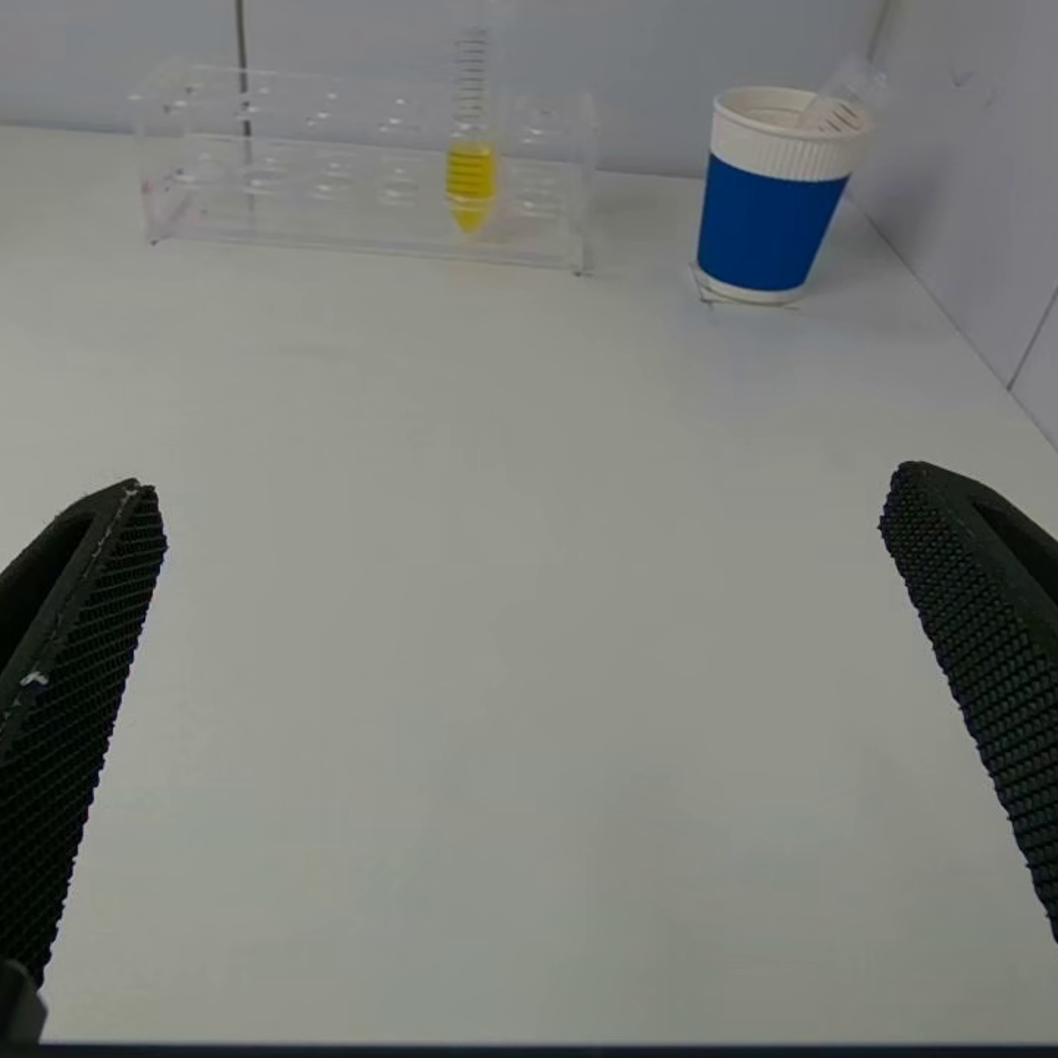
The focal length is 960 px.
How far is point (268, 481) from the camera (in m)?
0.352
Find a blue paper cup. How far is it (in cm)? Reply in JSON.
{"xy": [778, 174], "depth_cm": 45.2}
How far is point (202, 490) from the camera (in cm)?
34.7
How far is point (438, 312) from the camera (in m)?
0.469
